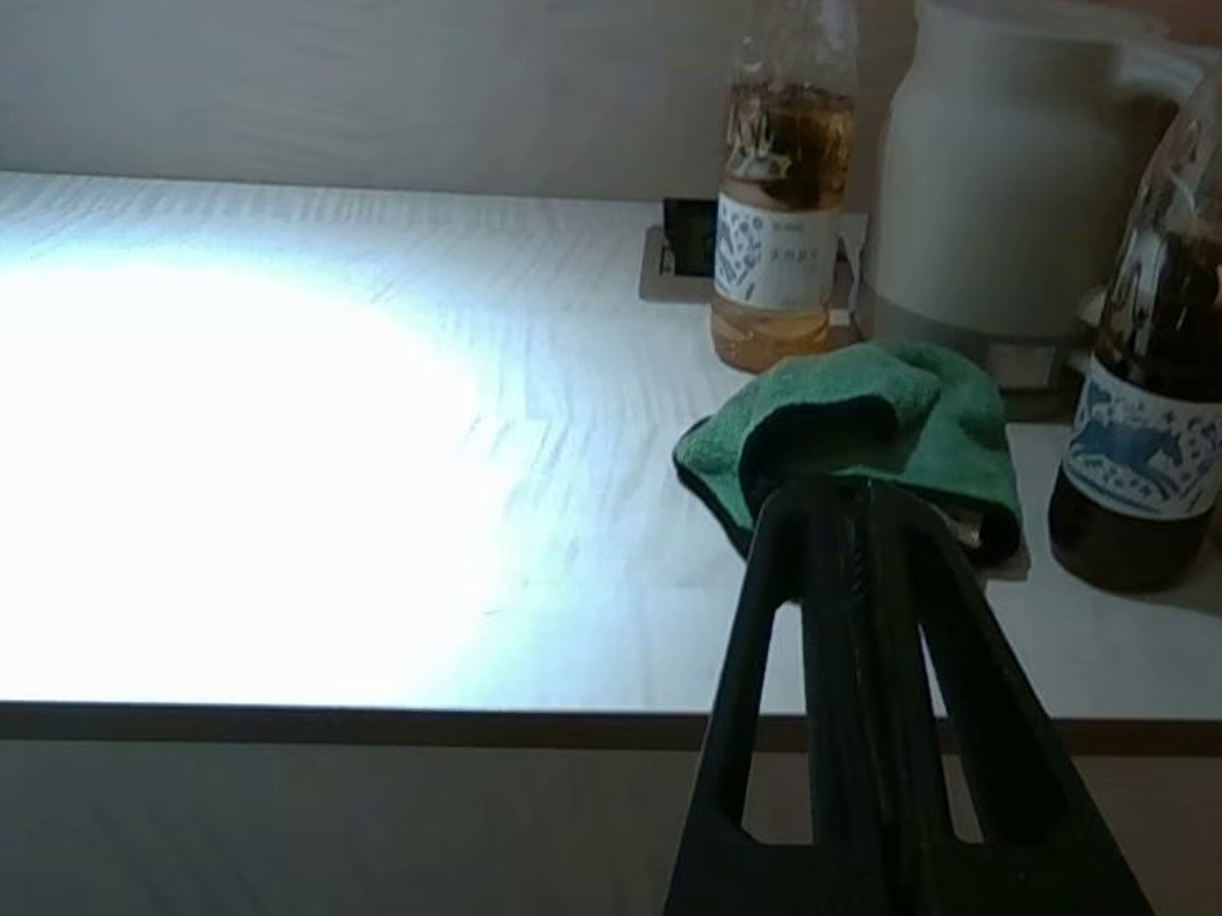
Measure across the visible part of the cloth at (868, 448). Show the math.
Actual size ≈ 14.8 cm
Opposite edges: (679, 440), (1008, 454)
Apparent size = √((1008 − 679)² + (454 − 440)²) = 329 px
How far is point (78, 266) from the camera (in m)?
0.62
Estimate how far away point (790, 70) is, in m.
0.49
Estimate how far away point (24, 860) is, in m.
0.40
